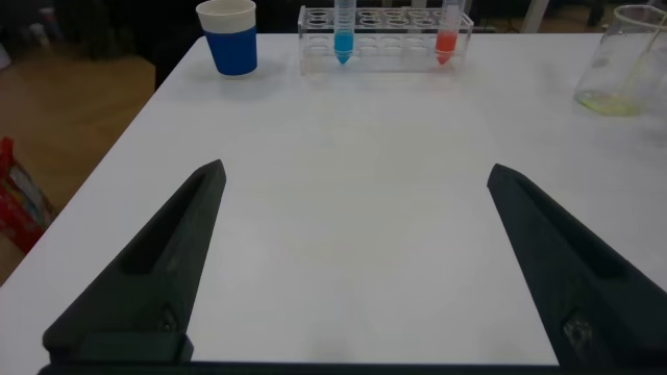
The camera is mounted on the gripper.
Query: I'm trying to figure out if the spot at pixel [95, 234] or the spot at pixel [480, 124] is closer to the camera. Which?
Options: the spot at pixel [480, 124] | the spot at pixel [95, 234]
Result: the spot at pixel [95, 234]
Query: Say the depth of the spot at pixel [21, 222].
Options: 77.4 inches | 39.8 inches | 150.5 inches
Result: 39.8 inches
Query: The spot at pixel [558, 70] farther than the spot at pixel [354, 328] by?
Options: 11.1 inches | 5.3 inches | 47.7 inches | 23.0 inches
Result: 11.1 inches
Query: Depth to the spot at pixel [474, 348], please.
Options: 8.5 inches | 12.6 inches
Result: 8.5 inches
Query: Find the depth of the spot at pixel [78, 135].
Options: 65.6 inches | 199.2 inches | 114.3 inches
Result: 65.6 inches
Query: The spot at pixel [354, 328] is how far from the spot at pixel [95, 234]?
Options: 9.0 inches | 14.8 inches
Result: 9.0 inches
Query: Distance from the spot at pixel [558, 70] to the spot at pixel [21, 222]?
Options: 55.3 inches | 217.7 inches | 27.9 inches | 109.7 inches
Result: 55.3 inches
